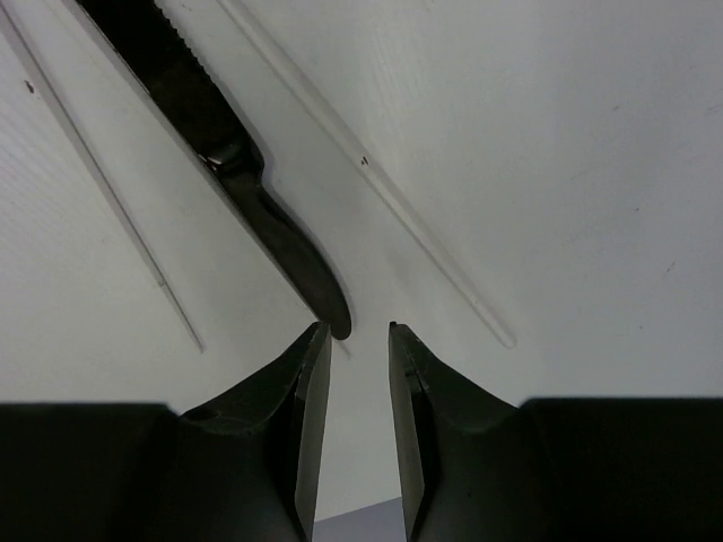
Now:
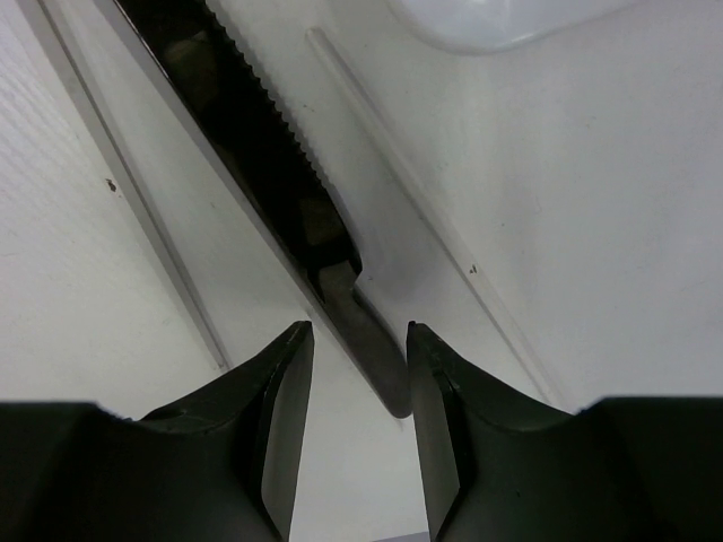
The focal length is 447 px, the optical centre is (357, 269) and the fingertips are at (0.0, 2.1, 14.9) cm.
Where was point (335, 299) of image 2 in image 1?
[245, 198]
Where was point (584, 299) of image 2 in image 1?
[480, 192]
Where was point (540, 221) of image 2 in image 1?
[414, 108]
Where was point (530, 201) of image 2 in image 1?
[399, 87]
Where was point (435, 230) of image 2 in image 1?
[322, 124]
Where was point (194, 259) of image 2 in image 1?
[117, 166]
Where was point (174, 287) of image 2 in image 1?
[104, 198]
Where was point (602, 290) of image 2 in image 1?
[494, 182]
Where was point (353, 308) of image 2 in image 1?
[264, 209]
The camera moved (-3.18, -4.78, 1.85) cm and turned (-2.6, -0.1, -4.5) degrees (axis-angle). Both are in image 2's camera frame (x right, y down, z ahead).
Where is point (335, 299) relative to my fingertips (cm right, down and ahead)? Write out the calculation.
Same point in image 1: (245, 198)
Lens distortion: small
Without the rotation = (245, 198) rotated by (2.6, 0.1, 4.5) degrees = (252, 168)
Disparity in y = 168 - 299 = -131 px
Pixels from centre = 168 - 269 = -101 px
Depth = (focal length * move down - pixels from centre * move ahead) / disparity = (447 * (-4.78) - (-101) * 1.85) / (-131) = (-2136.66 - (-186.85)) / (-131) = -1949.81 / (-131) = 14.9 cm
Right of the camera = (x - centre x) * depth / focal length = (335 - 357) * 14.9 / 447 = -0.7 cm
Down from the camera = (y - centre y) * depth / focal length = (299 - 269) * 14.9 / 447 = 1.0 cm
From the fingertips = (right, down, depth) - fingertips = (-0.7, 1.0, 14.9) - (0.0, 2.1, 14.9) = (-0.7, -1.1, 0.0) cm
Between the fingers? maybe
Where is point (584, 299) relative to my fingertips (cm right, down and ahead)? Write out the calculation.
Same point in image 1: (480, 192)
Lens distortion: small
Without the rotation = (480, 192) rotated by (2.6, 0.1, 4.5) degrees = (488, 181)
Disparity in y = 181 - 299 = -118 px
Pixels from centre = 181 - 269 = -88 px
Depth = (focal length * move down - pixels from centre * move ahead) / disparity = (447 * (-4.78) - (-88) * 1.85) / (-118) = (-2136.66 - (-162.8)) / (-118) = -1973.86 / (-118) = 16.7 cm
Right of the camera = (x - centre x) * depth / focal length = (584 - 357) * 16.7 / 447 = 8.5 cm
Down from the camera = (y - centre y) * depth / focal length = (299 - 269) * 16.7 / 447 = 1.1 cm
From the fingertips = (right, down, depth) - fingertips = (8.5, 1.1, 16.7) - (0.0, 2.1, 14.9) = (8.5, -1.0, 1.8) cm
Between the fingers? no
